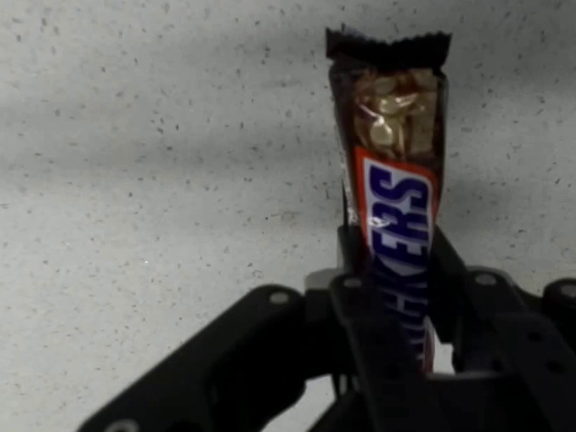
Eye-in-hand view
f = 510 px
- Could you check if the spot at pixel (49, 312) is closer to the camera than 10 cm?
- Nope
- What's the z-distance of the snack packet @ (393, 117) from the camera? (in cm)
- 13.5 cm
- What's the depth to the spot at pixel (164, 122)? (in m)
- 0.241 m
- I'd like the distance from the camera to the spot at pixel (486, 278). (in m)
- 0.129 m
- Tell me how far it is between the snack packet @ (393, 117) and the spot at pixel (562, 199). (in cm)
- 17.5 cm
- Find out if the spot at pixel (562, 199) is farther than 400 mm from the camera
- Nope
